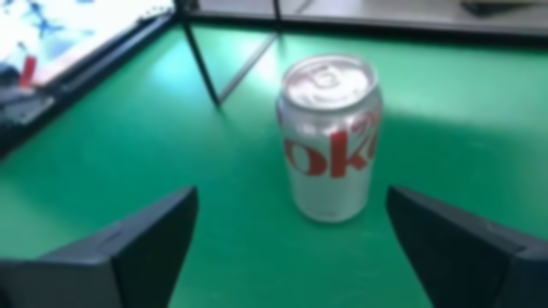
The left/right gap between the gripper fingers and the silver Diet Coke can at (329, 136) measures 23 mm to the right.
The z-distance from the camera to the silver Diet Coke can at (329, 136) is 157 mm.
